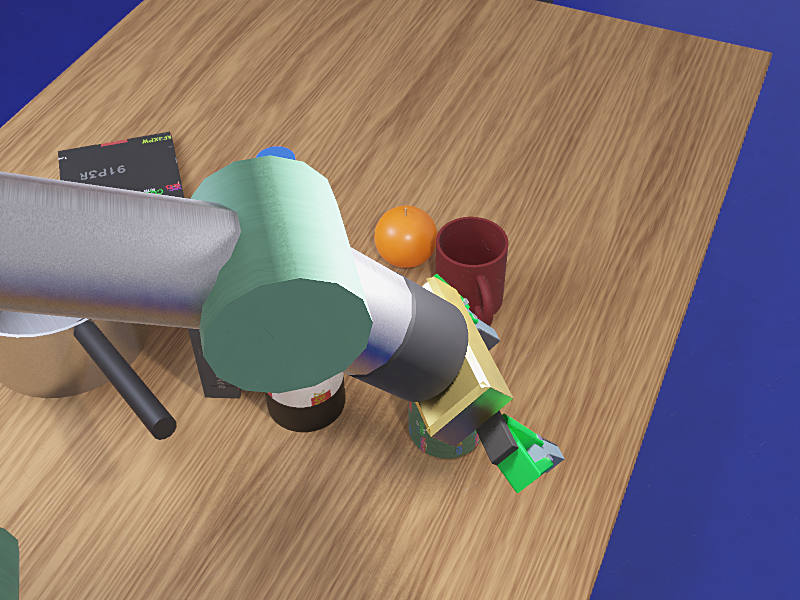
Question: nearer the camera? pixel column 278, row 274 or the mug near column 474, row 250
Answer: Pixel column 278, row 274

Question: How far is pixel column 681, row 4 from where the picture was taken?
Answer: 3006 millimetres

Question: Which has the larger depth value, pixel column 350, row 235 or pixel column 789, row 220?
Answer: Pixel column 789, row 220

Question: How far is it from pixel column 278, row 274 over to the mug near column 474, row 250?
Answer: 635 millimetres

